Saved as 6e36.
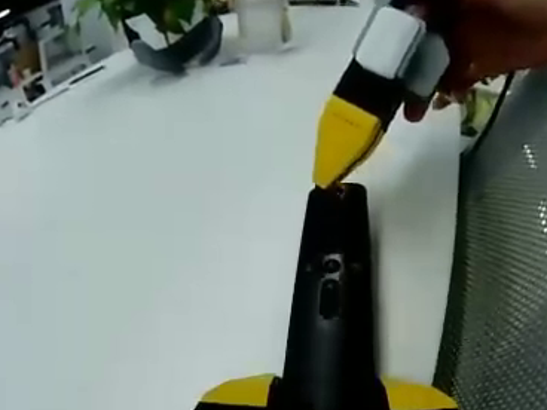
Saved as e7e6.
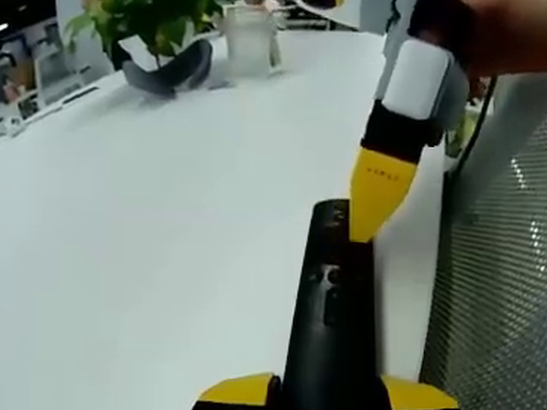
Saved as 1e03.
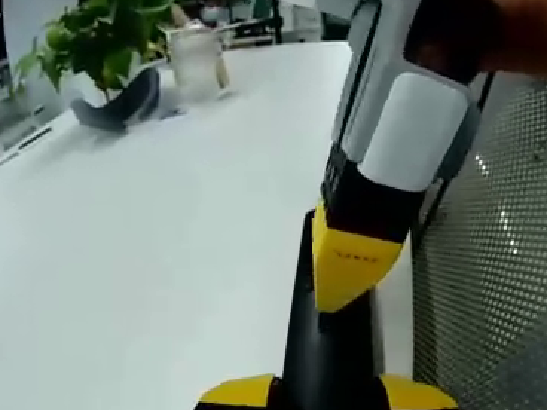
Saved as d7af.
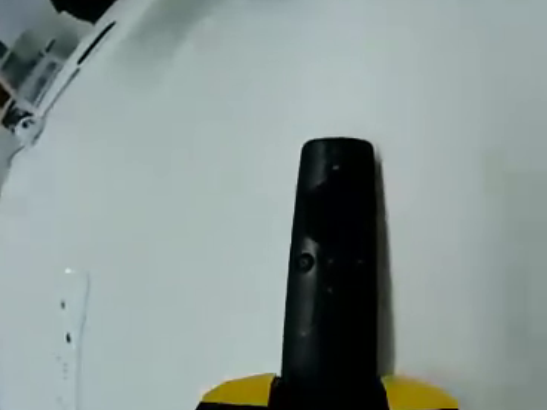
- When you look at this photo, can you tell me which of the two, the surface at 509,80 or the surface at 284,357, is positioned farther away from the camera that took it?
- the surface at 509,80
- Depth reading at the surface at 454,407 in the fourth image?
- around 6.5 centimetres
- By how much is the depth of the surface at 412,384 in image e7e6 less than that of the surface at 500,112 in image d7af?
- 5.6 centimetres
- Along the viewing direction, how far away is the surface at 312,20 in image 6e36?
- around 82.9 centimetres
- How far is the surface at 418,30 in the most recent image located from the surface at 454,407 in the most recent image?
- around 23.3 centimetres
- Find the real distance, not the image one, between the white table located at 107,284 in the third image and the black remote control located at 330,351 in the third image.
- around 16.5 centimetres
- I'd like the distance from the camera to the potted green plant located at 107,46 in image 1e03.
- around 47.4 centimetres
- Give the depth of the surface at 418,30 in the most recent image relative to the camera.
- around 18.9 centimetres
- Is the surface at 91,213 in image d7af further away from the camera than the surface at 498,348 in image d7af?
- yes
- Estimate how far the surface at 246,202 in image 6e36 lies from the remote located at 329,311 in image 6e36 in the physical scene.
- around 12.0 centimetres
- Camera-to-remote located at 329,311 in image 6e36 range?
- around 11.7 centimetres
